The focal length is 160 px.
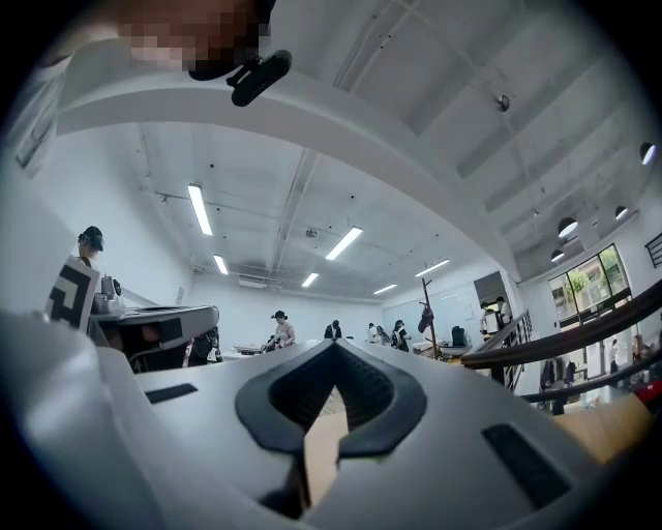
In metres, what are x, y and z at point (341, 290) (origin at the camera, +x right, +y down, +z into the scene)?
(0.326, 1.188, 6.813)

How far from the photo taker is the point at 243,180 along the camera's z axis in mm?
2303

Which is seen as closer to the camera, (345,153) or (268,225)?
(345,153)

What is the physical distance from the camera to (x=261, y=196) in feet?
8.703

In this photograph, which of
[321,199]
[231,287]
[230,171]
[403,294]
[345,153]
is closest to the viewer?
[345,153]

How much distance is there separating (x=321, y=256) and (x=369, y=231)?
182.3 centimetres

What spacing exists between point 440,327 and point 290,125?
6.198 metres

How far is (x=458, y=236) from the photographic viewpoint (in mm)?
4013

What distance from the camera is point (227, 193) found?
7.783 ft

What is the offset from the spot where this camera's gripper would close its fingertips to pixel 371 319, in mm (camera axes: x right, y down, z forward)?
(1791, 2620, 7028)

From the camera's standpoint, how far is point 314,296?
256.60 inches

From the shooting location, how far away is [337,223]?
364.6cm

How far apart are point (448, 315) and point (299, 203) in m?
5.530

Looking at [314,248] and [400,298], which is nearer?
[314,248]

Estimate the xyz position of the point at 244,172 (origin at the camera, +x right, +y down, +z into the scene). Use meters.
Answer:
(-1.482, -1.502, 2.166)

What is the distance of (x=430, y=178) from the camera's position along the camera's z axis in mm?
1033

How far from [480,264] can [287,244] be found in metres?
5.900

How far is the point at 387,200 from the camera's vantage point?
3.002 metres

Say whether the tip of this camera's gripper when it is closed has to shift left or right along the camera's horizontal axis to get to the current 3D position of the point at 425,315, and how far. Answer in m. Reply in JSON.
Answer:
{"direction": "right", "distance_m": 0.925}

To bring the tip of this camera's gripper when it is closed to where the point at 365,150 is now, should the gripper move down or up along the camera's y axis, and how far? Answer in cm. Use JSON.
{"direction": "up", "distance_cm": 73.9}

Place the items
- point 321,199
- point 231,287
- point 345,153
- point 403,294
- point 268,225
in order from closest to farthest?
point 345,153 < point 321,199 < point 268,225 < point 231,287 < point 403,294

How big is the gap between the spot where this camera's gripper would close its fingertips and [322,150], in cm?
102.6

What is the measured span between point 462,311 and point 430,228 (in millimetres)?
2856

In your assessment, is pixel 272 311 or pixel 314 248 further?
pixel 272 311

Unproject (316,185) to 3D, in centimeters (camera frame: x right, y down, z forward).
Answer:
(-33.2, -139.6, 263.9)

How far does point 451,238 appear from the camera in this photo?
13.493ft

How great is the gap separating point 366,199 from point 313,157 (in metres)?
1.358
